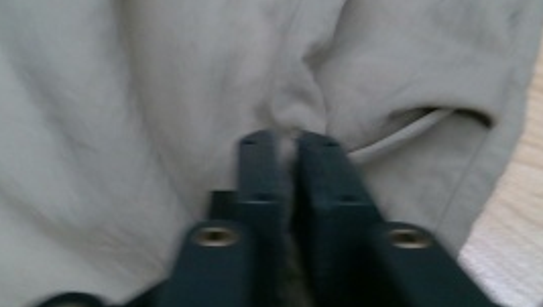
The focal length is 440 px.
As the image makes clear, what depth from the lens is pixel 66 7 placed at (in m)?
0.128

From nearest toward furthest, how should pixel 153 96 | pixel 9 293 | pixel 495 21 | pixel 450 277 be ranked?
pixel 450 277, pixel 9 293, pixel 153 96, pixel 495 21

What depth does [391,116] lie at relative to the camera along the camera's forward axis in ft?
0.392

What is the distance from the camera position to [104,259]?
0.310ft

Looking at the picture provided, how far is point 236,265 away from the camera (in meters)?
0.065

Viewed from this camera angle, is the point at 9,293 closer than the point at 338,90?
Yes

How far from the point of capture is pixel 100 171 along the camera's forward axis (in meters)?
0.103

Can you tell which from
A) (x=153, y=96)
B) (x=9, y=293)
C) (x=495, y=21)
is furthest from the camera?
(x=495, y=21)

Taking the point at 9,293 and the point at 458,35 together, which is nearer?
the point at 9,293

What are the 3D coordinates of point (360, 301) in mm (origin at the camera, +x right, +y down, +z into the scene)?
(15, 26, 77)

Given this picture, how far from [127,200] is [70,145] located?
22 mm

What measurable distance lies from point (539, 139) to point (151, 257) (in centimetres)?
12.0

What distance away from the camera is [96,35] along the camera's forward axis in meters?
0.124

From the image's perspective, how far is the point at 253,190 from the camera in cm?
8.2

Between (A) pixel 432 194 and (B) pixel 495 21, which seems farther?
(B) pixel 495 21

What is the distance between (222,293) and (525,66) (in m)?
0.131

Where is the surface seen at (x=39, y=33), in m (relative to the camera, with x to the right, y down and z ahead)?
(-0.067, -0.035, 0.124)

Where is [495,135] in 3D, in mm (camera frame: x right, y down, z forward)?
(60, -5, 122)

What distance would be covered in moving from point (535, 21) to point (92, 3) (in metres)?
0.148

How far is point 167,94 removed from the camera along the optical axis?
11.8 centimetres

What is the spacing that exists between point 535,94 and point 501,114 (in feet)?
0.093

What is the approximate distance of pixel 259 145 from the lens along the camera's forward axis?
9.8 centimetres
